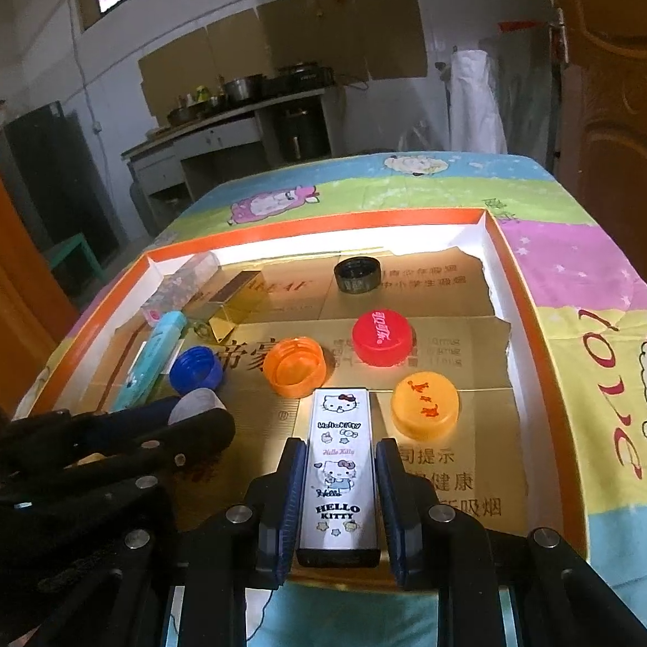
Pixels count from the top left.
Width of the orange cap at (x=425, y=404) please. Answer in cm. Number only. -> 2.9
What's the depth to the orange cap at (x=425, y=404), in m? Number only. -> 0.139
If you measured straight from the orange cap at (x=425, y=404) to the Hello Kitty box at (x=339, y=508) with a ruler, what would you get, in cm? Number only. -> 5.8
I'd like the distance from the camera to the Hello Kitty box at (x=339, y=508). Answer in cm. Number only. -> 10.4
